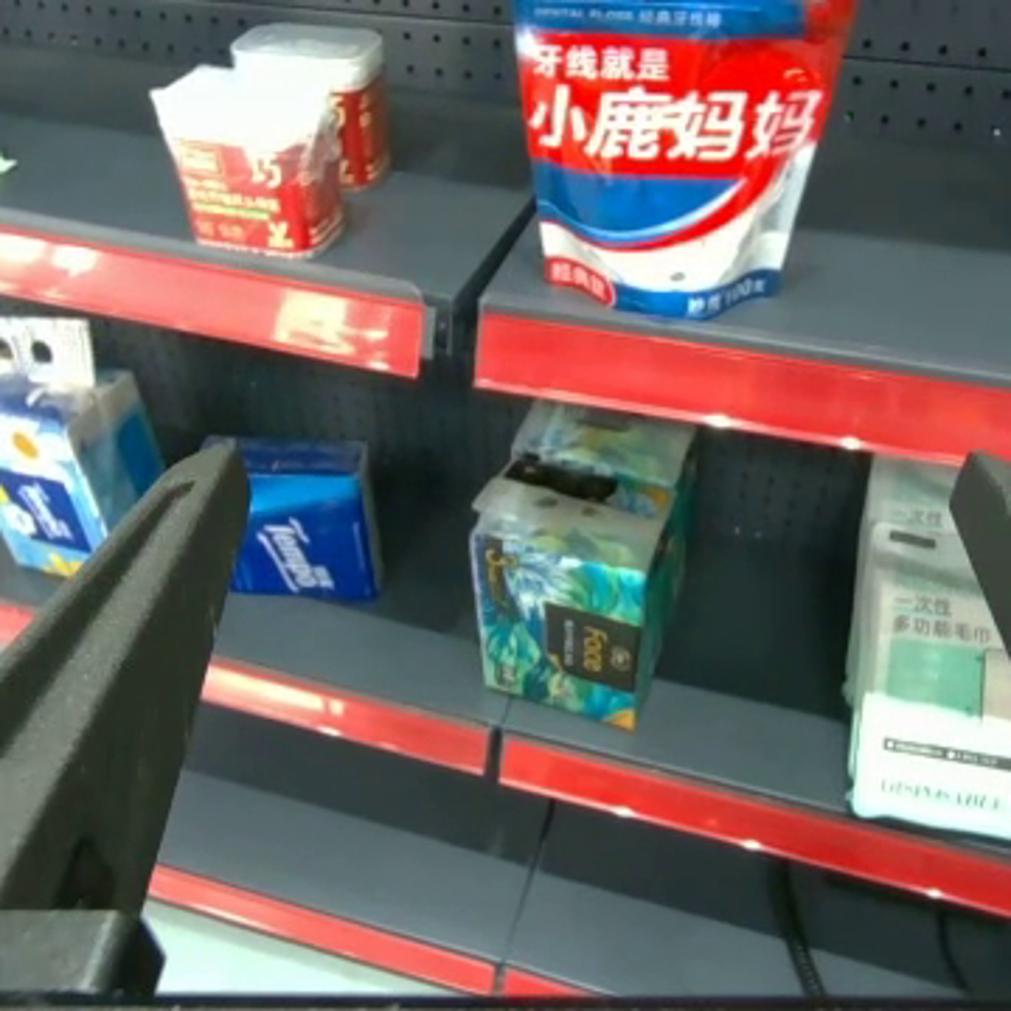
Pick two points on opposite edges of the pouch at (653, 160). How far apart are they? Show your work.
Actual span ≈ 13.3 cm
Edge pixels: (532, 160), (813, 160)
Span in the image = 813 − 532 = 281 px
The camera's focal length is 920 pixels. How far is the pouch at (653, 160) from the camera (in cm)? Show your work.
Distance from the camera = focal length × actual span ÷ span in the image = 920 × 13.3 ÷ 281 = 43.5 cm
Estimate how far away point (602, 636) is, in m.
0.663
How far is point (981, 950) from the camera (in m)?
0.952
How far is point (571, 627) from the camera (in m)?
0.666
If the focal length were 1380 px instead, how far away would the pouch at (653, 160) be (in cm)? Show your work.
Distance from the camera = focal length × actual span ÷ span in the image = 1380 × 13.3 ÷ 281 = 65.3 cm
